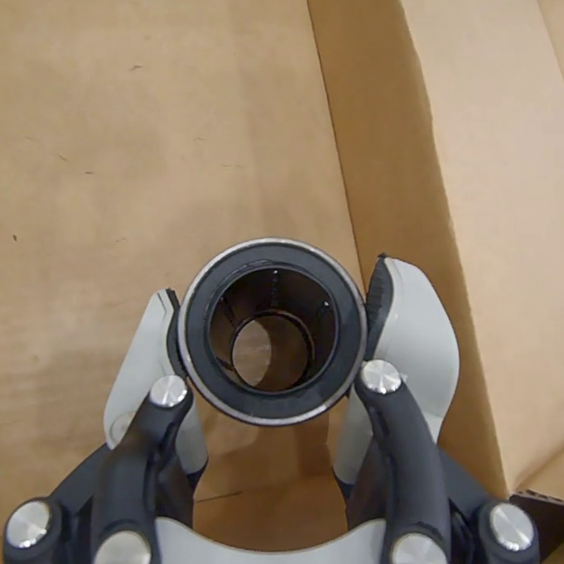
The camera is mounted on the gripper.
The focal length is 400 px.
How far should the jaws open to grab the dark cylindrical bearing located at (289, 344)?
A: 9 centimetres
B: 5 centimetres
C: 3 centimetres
B
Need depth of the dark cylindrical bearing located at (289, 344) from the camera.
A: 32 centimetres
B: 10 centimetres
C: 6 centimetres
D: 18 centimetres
D
